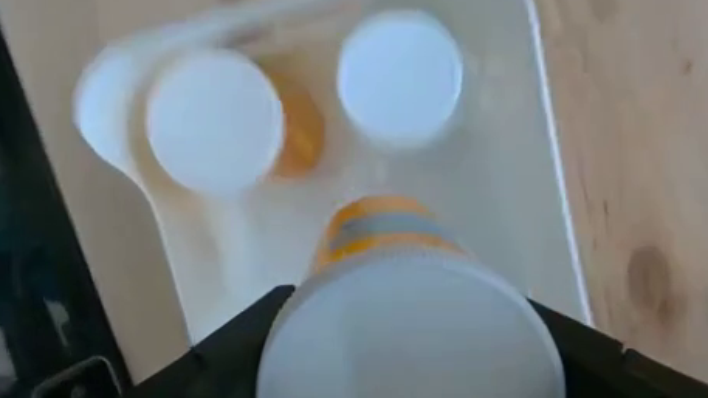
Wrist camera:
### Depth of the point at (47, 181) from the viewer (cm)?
~25.5 cm

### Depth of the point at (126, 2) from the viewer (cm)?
~23.8 cm

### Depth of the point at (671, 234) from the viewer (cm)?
~20.0 cm

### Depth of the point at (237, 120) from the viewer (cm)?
~15.8 cm

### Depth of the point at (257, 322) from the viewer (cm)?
~8.4 cm

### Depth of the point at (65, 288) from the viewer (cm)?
~25.2 cm

